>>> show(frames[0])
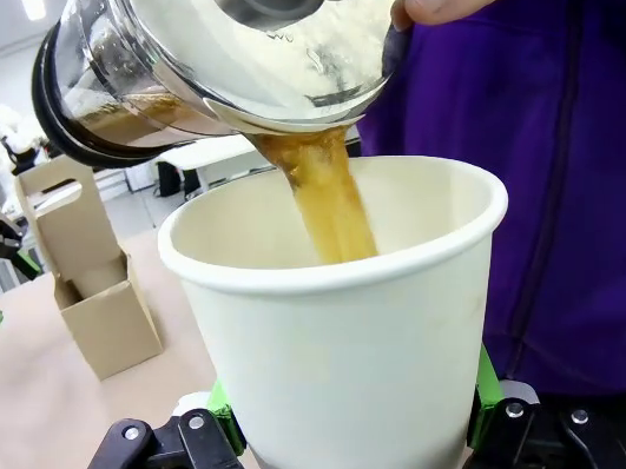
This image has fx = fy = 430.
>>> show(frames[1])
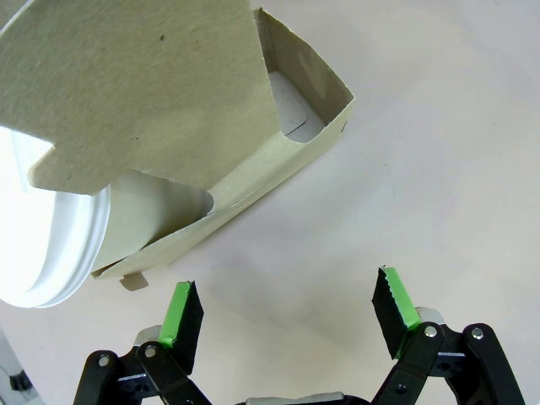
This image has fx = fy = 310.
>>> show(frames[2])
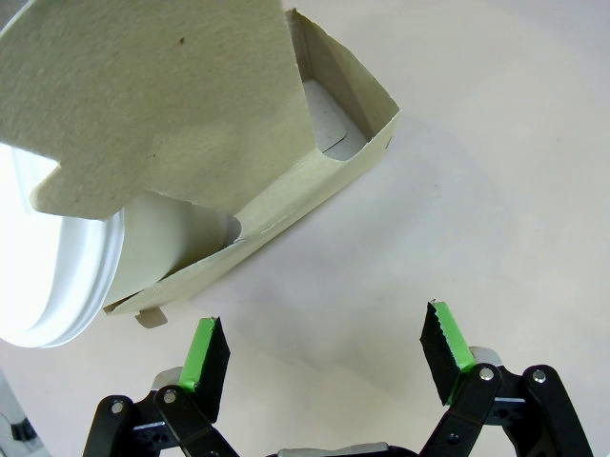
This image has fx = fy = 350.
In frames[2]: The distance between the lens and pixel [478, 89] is 23.0 centimetres.
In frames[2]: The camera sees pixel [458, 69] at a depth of 23.3 centimetres.
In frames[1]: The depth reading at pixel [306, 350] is 23.2 centimetres.
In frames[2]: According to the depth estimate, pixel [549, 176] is 21.9 centimetres from the camera.
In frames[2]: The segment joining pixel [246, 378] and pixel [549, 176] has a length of 28.1 centimetres.
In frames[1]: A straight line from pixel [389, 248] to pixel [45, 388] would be 43.8 centimetres long.
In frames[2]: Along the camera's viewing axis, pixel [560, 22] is 22.0 centimetres out.
